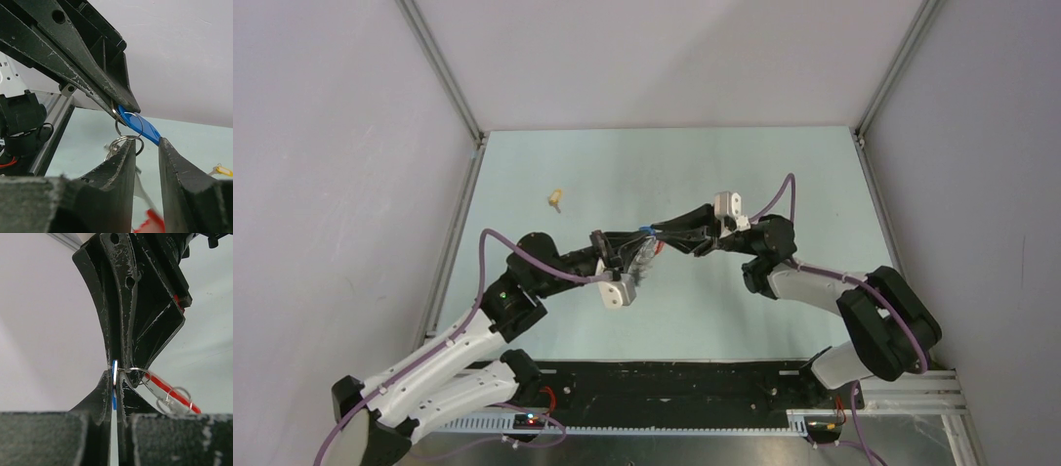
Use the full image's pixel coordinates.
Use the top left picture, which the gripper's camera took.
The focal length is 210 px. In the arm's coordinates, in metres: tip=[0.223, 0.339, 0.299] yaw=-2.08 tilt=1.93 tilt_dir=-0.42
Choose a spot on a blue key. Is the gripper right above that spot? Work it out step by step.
Blue key: pixel (139, 125)
Spot straight below the gripper: (147, 141)
Error right in the image: about -0.008 m
Error up in the image: about -0.006 m (measured parallel to the ground, though from here the point appears above the landing spot)
Image right, in the arm's axes = (cos(yaw), sin(yaw)) = (cos(-2.08), sin(-2.08)) = (-0.487, -0.873)
Image up, in the arm's axes = (-sin(yaw), cos(yaw)) = (0.873, -0.487)
Move = error right * image right + error up * image up = -0.008 * (-0.487, -0.873) + (-0.006) * (0.873, -0.487) = (-0.001, 0.010) m
Target = tip + move = (0.223, 0.339) + (-0.001, 0.010) = (0.222, 0.349) m
Distance to move = sqrt((-0.001)^2 + 0.010^2) = 0.010 m
Lined up (within 0.02 m)? 0.010 < 0.02, so yes
